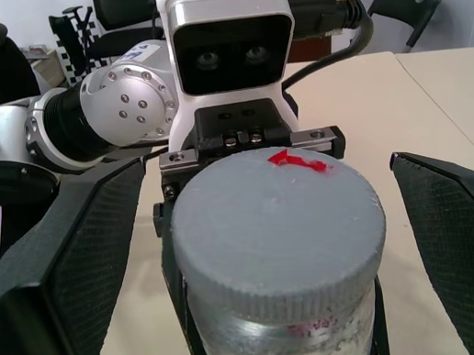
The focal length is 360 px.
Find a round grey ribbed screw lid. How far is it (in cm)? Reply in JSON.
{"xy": [278, 243], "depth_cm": 6.9}
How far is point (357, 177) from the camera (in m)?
0.085
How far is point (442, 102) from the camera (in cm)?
47.7
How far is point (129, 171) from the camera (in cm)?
8.8
